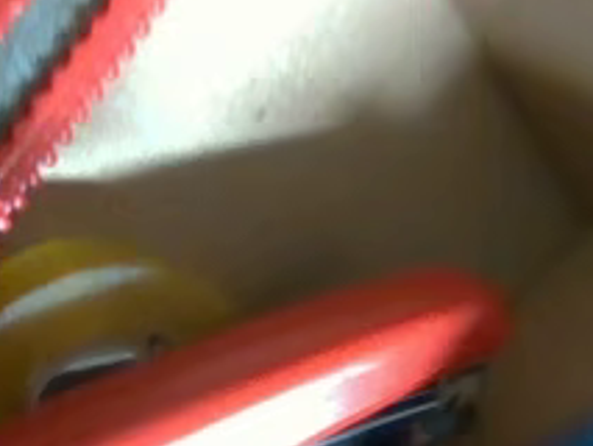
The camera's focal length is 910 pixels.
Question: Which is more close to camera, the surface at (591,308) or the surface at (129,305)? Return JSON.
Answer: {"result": "surface at (129,305)"}

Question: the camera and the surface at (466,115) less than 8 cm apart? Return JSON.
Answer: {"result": false}

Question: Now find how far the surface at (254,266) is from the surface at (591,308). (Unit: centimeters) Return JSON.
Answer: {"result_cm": 6.5}

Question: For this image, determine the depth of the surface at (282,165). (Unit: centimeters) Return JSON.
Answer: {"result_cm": 16.5}

